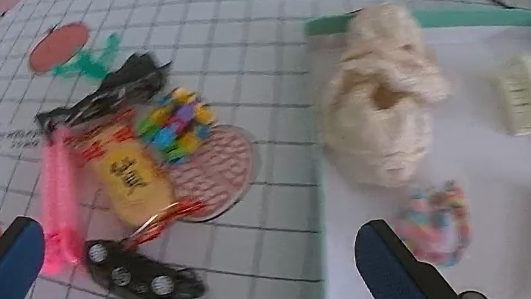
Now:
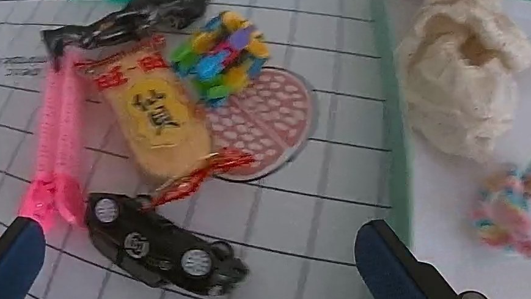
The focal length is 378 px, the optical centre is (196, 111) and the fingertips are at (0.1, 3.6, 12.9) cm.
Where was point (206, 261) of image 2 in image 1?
[170, 283]
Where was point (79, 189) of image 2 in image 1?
[79, 238]
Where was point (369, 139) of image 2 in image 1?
[300, 177]
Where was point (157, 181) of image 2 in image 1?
[133, 228]
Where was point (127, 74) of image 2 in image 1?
[105, 147]
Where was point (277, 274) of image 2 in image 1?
[231, 290]
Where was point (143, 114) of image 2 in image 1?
[119, 178]
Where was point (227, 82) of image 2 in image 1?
[182, 146]
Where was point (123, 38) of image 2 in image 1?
[100, 113]
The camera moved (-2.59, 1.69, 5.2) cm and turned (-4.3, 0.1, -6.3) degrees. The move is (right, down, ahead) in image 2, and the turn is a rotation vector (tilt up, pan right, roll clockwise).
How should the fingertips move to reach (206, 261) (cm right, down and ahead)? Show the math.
Same point in image 1: (170, 283)
Lens distortion: too large to triangulate
Depth ≈ 12.7 cm
Right of the camera ≈ 0.4 cm
Down from the camera ≈ 5.4 cm
From the fingertips = (right, down, depth) - fingertips = (0.4, 5.4, 12.7) - (0.1, 3.6, 12.9) = (0.3, 1.8, -0.2) cm
Is that point where the fingertips would close? maybe
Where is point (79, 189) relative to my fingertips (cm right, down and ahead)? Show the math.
Same point in image 1: (79, 238)
Lens distortion: too large to triangulate
Depth ≈ 17.9 cm
Right of the camera ≈ -5.8 cm
Down from the camera ≈ 3.9 cm
From the fingertips = (right, down, depth) - fingertips = (-5.8, 3.9, 17.9) - (0.1, 3.6, 12.9) = (-5.9, 0.3, 5.0) cm
Is that point where the fingertips would close? no
